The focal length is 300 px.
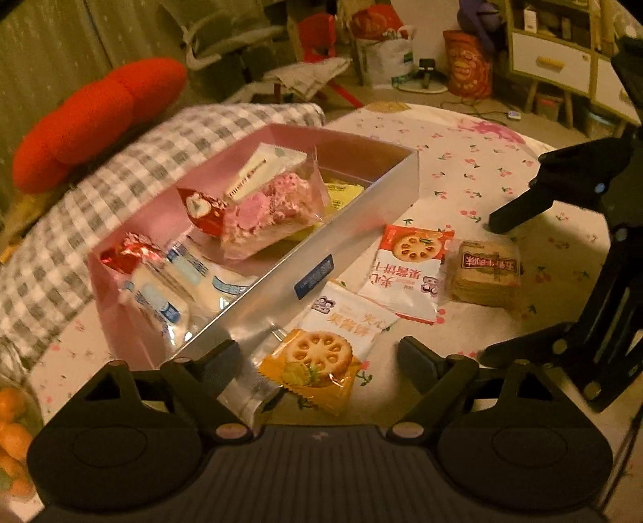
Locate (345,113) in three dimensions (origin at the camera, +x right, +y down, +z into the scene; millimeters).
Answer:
(124, -740, 1240)

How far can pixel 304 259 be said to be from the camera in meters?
0.17

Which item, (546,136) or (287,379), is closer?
(287,379)

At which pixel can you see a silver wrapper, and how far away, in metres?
(249, 396), 0.149 metres

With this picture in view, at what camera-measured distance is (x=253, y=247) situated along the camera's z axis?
0.681ft

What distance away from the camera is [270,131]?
1.071 ft

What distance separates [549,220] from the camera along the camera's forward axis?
0.19 metres

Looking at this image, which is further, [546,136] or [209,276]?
[546,136]

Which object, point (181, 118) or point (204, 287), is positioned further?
point (181, 118)

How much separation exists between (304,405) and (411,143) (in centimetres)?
29.1

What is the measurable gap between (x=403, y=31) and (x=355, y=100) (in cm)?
55.4

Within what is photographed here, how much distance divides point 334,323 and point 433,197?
14.9 cm

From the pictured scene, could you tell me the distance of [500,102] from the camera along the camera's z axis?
1.10 metres

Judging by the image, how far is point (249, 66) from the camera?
157.2 centimetres

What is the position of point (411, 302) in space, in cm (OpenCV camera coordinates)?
(5.6, 1.7, 17.2)

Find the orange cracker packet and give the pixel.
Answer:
(322,358)

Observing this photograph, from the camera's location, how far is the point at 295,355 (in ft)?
0.50

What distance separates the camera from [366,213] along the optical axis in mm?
195

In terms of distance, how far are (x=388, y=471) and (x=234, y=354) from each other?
0.10 meters
